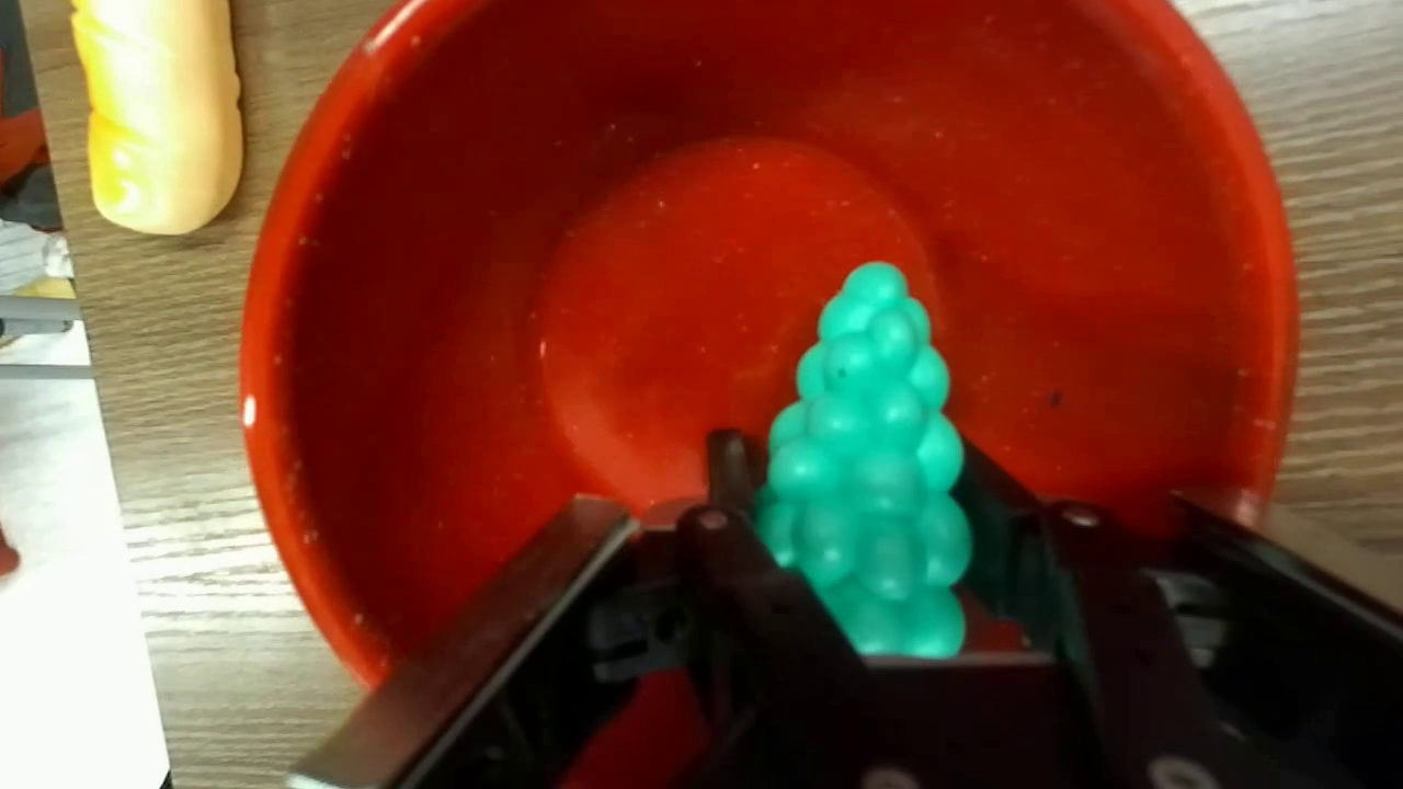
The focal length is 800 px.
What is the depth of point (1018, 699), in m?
0.090
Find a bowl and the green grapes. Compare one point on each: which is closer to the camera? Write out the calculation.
Bowl: at (702, 252), depth ≈ 18.5 cm
Green grapes: at (878, 459), depth ≈ 14.5 cm
Depths: 14.5 < 18.5
Answer: green grapes
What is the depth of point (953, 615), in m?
0.134
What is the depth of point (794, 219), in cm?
18.3
